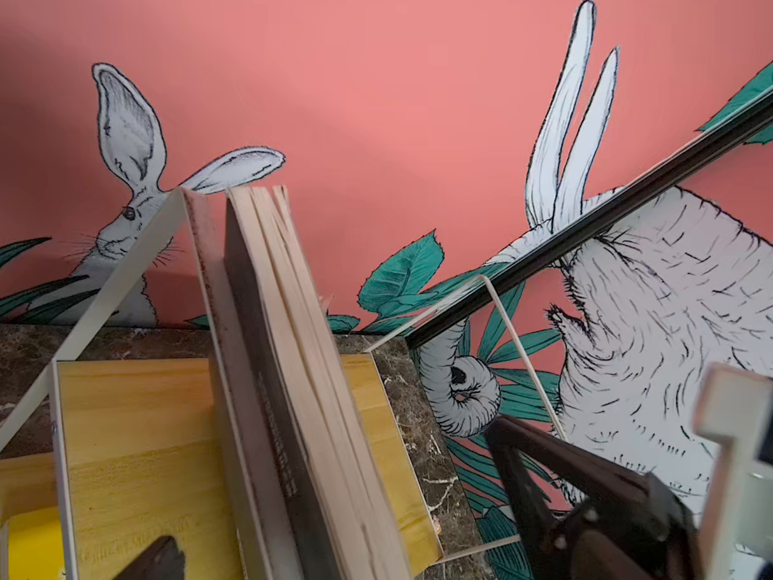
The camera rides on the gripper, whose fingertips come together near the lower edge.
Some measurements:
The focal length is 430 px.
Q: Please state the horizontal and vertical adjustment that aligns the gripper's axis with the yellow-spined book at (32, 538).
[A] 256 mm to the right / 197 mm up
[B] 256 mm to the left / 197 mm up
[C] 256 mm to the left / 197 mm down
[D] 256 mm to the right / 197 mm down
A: C
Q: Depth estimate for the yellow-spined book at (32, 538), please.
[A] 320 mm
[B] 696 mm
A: A
